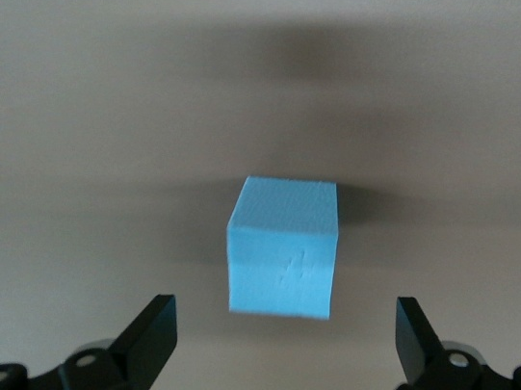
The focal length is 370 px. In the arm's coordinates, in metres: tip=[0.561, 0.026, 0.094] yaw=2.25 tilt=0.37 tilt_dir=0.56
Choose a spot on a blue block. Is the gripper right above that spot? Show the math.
Blue block: pixel (283, 223)
Where the gripper would land: (292, 262)
Error right in the image ~ -0.005 m
Error up in the image ~ 0.016 m
Image right, in the arm's axes = (cos(yaw), sin(yaw)) = (cos(2.25), sin(2.25)) = (-0.628, 0.778)
Image up, in the arm's axes = (-sin(yaw), cos(yaw)) = (-0.778, -0.628)
Move = error right * image right + error up * image up = -0.005 * (-0.628, 0.778) + 0.016 * (-0.778, -0.628) = (-0.009, -0.014) m
Target = tip + move = (0.561, 0.026) + (-0.009, -0.014) = (0.552, 0.012) m
Distance to move = sqrt((-0.009)**2 + (-0.014)**2) = 0.017 m
Lined up (within 0.02 m)? 0.017 < 0.02, so yes
